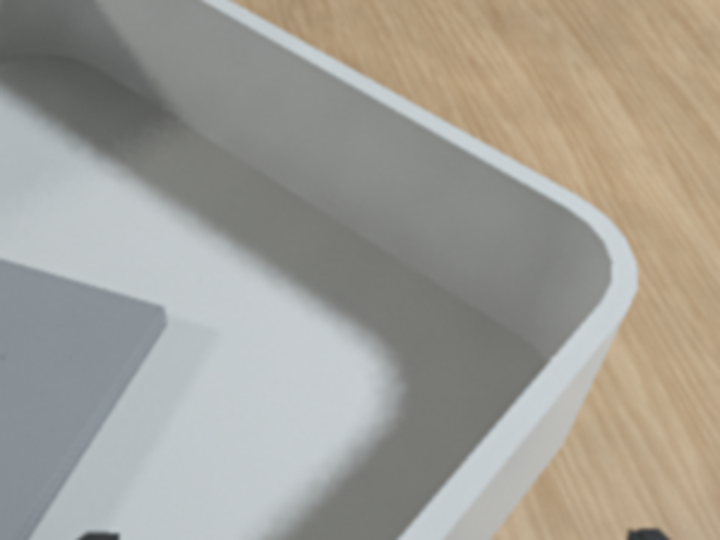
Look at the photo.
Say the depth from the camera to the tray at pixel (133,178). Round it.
Measured from the camera, the tray at pixel (133,178) is 24 cm away.
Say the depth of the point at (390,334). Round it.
Measured from the camera, the point at (390,334) is 21 cm away.
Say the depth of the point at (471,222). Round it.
Measured from the camera, the point at (471,222) is 20 cm away.
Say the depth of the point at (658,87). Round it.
Measured from the camera, the point at (658,87) is 31 cm away.
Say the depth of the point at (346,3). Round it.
Measured from the camera, the point at (346,3) is 33 cm away.
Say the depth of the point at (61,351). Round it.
Measured from the camera, the point at (61,351) is 19 cm away.
